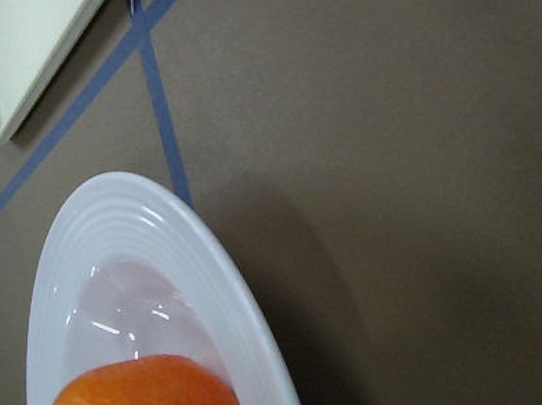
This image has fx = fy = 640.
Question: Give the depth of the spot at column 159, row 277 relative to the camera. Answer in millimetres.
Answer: 213mm.

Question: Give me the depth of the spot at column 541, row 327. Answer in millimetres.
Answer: 146mm.

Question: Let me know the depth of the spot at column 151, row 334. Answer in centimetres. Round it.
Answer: 24cm.

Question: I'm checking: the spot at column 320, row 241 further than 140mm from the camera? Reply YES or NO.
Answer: YES.

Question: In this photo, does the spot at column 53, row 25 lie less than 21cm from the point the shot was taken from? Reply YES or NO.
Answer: NO.

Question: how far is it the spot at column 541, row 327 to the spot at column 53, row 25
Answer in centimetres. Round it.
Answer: 28cm.

